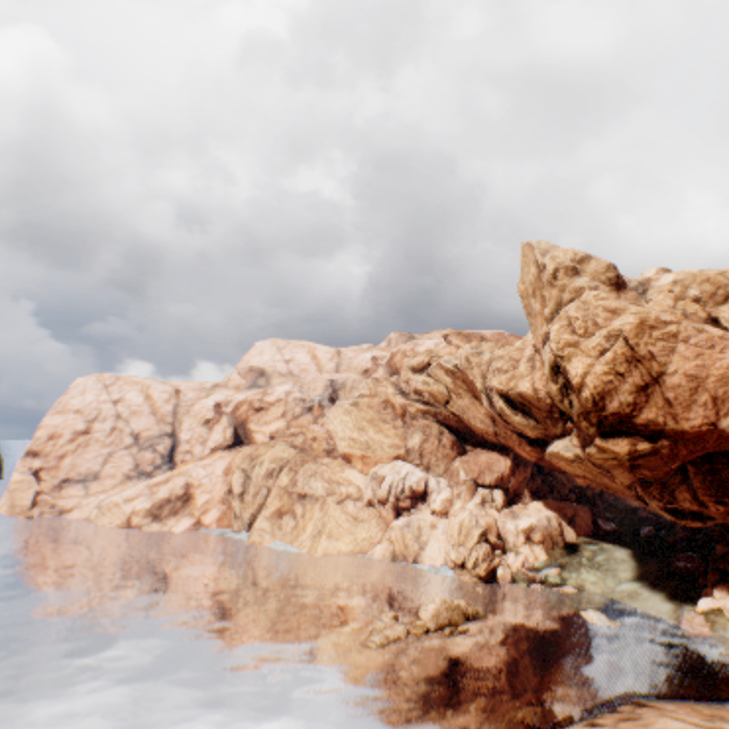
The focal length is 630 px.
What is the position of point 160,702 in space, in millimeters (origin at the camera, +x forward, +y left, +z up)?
(47297, 13408, -22705)

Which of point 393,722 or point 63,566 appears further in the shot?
point 63,566

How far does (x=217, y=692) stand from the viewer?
48954 millimetres

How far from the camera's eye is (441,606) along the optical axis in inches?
2577

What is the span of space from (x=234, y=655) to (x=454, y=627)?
2067cm

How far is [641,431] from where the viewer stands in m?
62.0

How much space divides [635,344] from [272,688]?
4355 cm

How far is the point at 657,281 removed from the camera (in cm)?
7251

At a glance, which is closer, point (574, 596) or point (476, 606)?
point (476, 606)

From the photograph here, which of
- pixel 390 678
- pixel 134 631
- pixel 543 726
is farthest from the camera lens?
pixel 134 631

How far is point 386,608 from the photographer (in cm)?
7169

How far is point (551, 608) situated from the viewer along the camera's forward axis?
73325mm

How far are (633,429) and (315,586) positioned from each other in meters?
42.4

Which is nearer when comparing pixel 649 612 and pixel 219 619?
pixel 219 619

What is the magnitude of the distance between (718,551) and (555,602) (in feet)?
68.0

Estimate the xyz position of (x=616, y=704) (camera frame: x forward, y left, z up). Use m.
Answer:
(47.67, -19.11, -25.13)

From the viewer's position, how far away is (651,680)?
5241cm

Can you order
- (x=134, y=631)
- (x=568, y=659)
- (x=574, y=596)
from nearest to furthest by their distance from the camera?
(x=568, y=659)
(x=134, y=631)
(x=574, y=596)

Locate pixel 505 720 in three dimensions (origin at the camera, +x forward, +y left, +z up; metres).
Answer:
(45.04, -10.14, -24.25)

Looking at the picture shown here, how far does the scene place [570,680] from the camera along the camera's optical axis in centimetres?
5208

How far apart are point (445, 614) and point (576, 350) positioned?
98.1ft

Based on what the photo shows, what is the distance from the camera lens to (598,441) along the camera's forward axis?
211 ft

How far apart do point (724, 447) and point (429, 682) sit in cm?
3686
